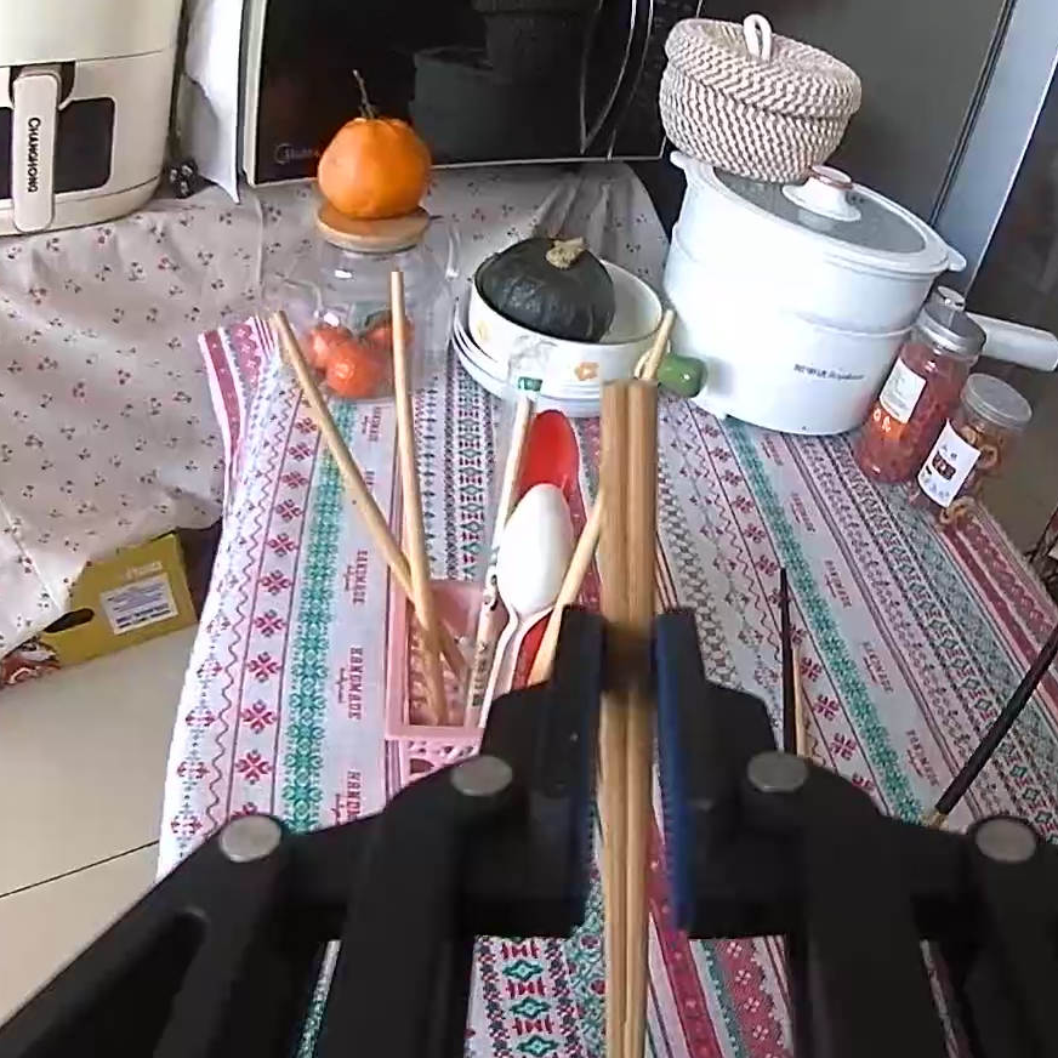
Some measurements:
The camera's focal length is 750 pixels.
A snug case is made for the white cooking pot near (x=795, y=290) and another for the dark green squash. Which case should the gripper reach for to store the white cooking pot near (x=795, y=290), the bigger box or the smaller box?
the bigger box
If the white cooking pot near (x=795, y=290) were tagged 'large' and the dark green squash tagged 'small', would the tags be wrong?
no
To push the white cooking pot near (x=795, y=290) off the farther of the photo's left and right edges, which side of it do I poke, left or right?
right
